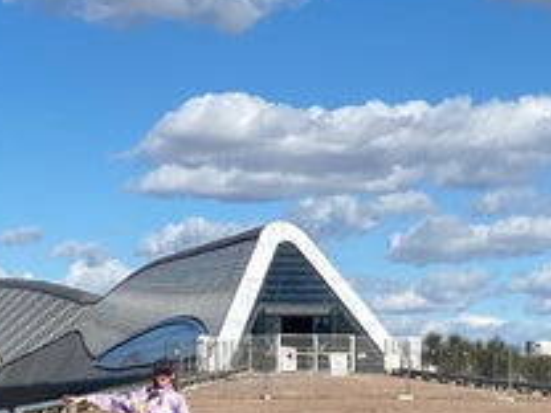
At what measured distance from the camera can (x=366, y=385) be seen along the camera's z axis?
65.6m

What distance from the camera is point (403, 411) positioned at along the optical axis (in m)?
42.3

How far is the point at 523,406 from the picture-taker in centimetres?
4649

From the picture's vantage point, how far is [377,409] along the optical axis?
144ft

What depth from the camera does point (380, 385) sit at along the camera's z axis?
66001 millimetres

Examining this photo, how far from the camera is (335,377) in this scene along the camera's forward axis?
79947 millimetres
